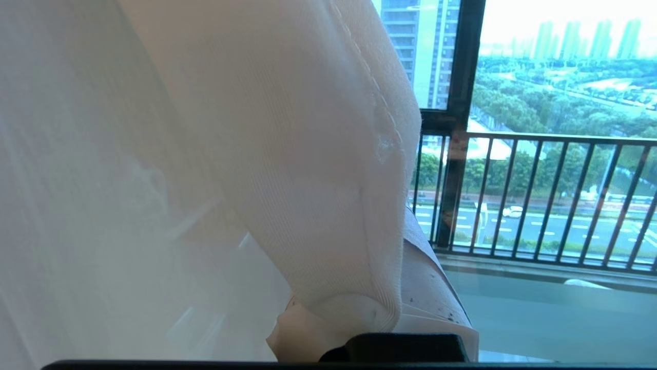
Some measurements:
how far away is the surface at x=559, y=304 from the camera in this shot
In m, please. About 0.839 m.
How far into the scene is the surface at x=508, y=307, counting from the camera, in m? About 0.851 m.
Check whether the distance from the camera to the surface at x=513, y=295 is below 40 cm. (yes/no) No.
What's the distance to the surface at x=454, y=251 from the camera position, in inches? About 37.7 in.
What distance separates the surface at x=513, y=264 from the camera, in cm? About 91.0 cm.
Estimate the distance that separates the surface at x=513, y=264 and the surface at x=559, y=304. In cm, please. About 13.6 cm.
